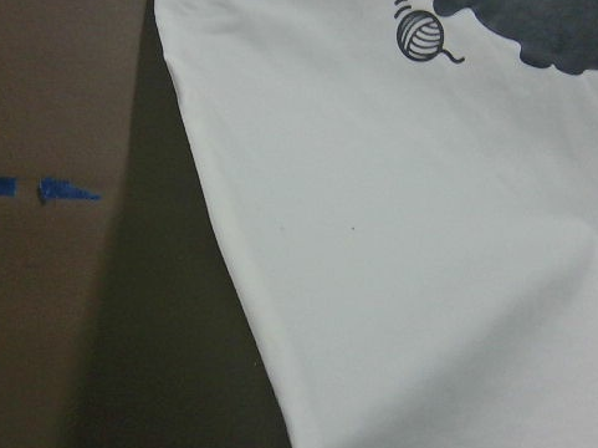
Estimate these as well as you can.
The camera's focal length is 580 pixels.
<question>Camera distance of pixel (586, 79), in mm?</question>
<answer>Pixel (586, 79) appears at a camera distance of 374 mm.</answer>
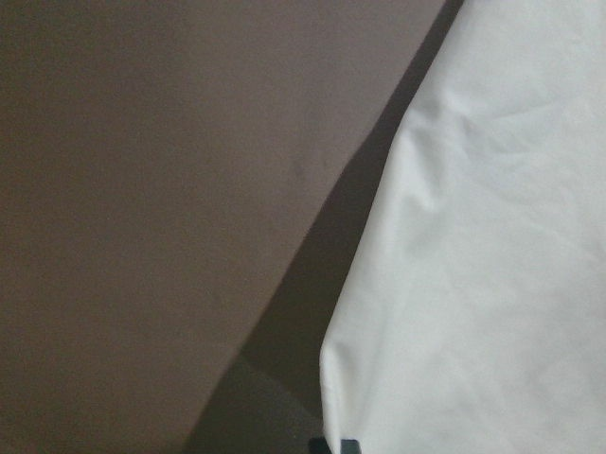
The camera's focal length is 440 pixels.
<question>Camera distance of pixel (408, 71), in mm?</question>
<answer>Pixel (408, 71) appears at a camera distance of 208 mm.</answer>
